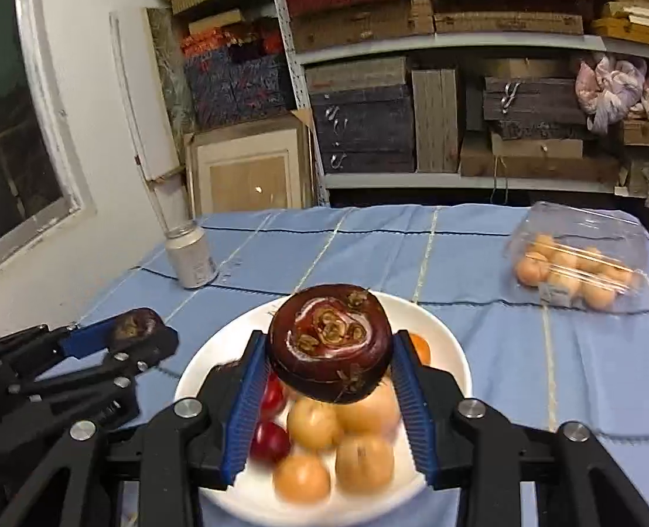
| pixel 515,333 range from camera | 33.3 cm. |
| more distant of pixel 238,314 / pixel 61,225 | Pixel 61,225. |
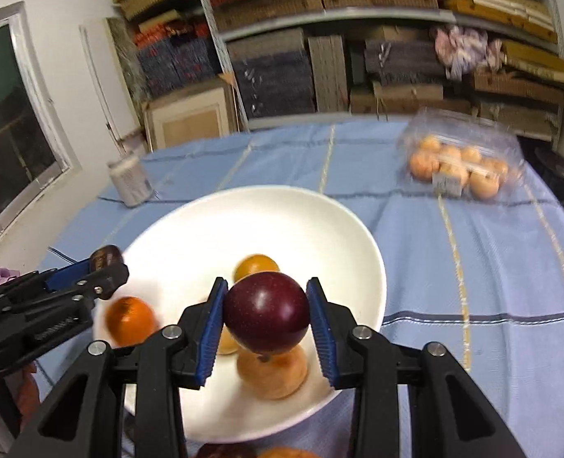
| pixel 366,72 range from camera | 104.8 cm. |
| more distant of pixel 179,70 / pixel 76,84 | Pixel 179,70. |
